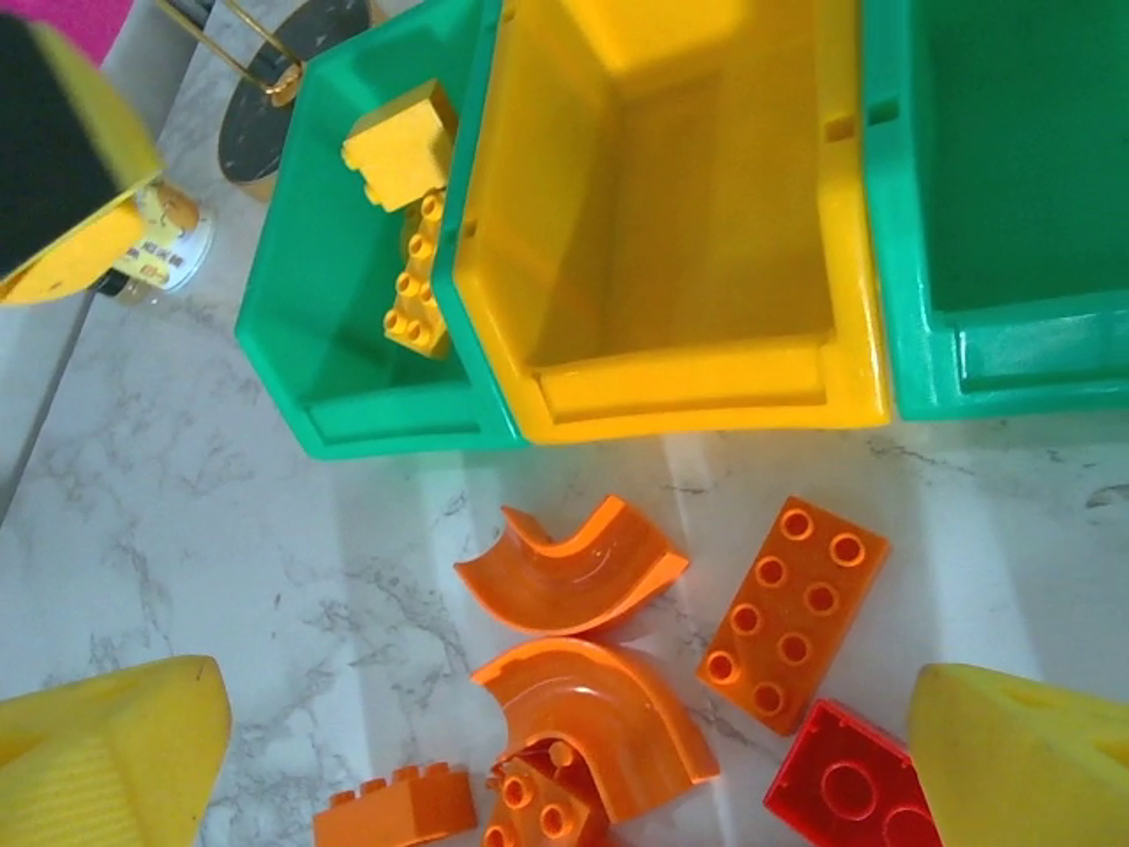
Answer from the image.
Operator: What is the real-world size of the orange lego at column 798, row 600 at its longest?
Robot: 6.2 cm
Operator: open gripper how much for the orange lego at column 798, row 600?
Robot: 3.1 cm
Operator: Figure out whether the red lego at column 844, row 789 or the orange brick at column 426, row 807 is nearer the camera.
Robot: The red lego
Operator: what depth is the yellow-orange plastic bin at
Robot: 27.1 cm
